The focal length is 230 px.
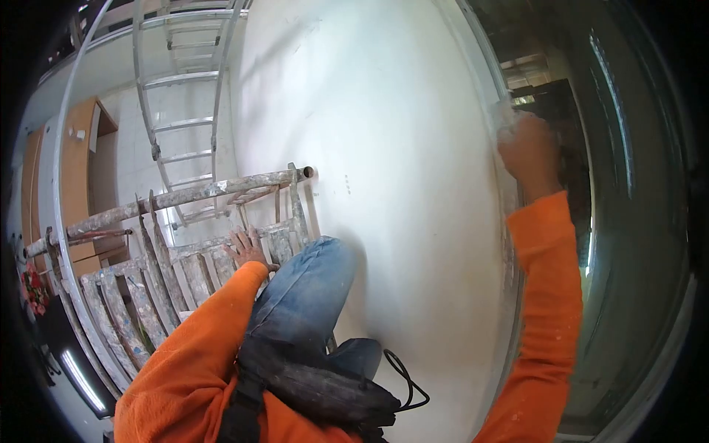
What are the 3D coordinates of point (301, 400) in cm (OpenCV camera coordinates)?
(-7.0, 23.0, 21.8)

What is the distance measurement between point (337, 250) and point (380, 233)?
0.140 m

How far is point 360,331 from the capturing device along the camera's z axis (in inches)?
31.94

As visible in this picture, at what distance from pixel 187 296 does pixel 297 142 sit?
669 mm

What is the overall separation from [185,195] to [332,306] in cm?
47.9

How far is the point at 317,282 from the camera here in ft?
1.507

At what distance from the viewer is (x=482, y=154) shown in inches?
13.58

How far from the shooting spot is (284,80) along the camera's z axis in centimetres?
81.2

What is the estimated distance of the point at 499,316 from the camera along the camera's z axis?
378mm

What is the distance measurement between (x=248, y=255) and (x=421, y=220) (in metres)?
0.469

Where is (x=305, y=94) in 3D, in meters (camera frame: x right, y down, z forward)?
(-0.185, -0.454, 0.711)

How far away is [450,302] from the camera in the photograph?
1.528ft

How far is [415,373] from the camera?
0.596 m

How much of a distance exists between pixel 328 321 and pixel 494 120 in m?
0.503

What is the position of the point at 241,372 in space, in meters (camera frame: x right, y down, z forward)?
(-0.134, 0.177, 0.195)

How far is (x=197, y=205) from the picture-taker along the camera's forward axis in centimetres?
160.1

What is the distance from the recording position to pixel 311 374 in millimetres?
254

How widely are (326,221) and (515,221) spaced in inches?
26.25
